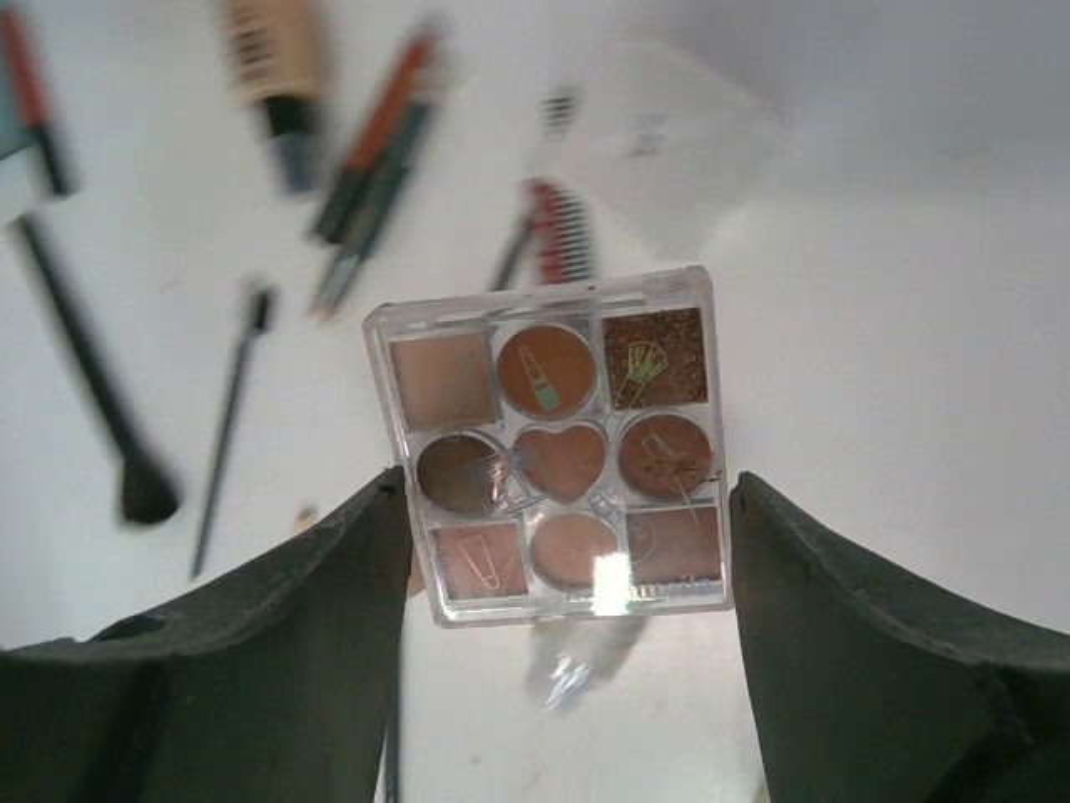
Check whether the width of the square peach compact at x=547, y=385 is under 100mm. yes
